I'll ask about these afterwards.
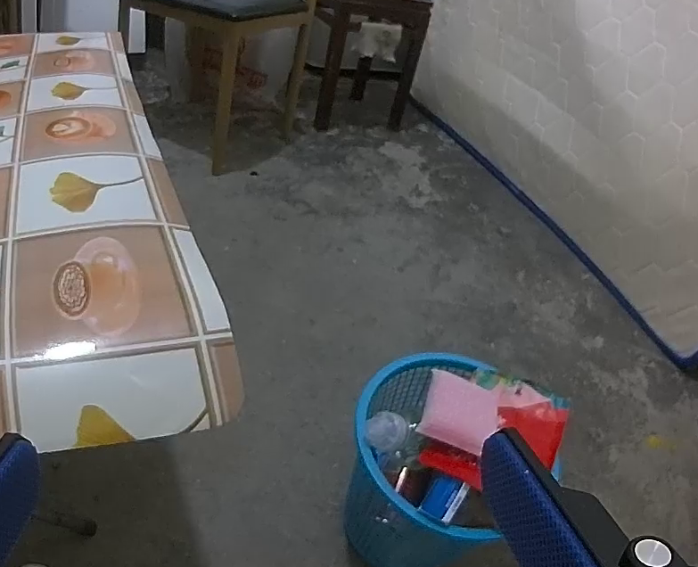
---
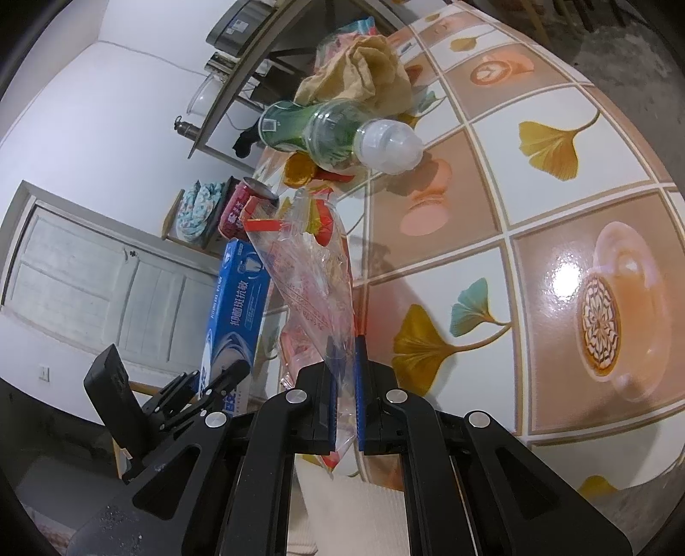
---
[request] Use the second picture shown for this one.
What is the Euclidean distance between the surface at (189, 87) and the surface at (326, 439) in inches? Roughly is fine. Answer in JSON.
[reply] {"result_in": 100}
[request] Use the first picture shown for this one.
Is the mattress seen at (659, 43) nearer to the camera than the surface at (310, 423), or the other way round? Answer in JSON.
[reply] {"result": "surface at (310, 423)"}
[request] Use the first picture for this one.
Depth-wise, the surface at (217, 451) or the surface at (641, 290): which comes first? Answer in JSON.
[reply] {"result": "surface at (217, 451)"}
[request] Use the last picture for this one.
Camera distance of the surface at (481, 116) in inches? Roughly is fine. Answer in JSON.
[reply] {"result_in": 4}
